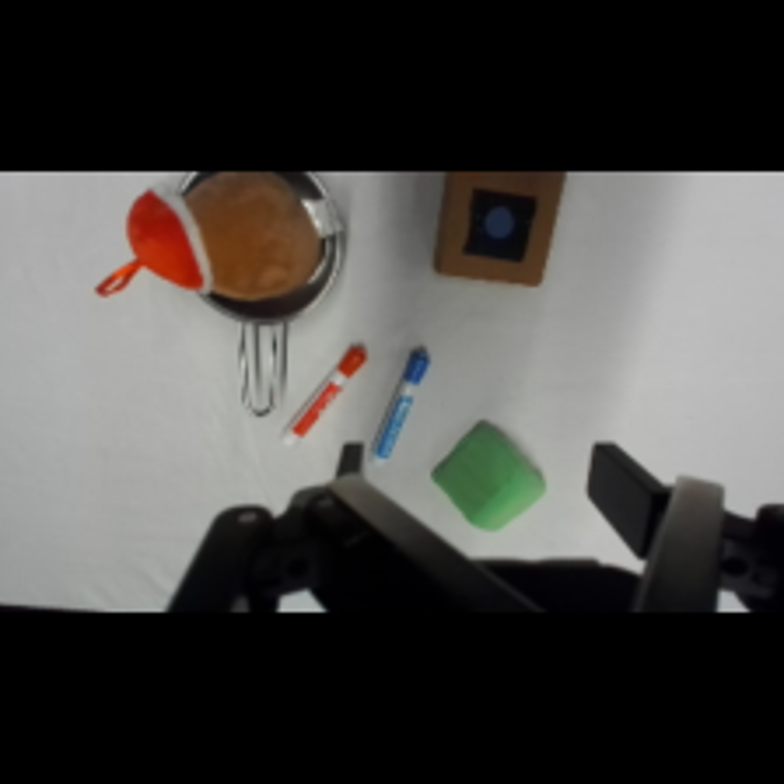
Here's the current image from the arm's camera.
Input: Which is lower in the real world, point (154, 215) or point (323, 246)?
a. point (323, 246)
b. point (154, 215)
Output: a. point (323, 246)
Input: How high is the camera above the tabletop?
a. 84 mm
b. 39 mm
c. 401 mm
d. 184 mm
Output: c. 401 mm
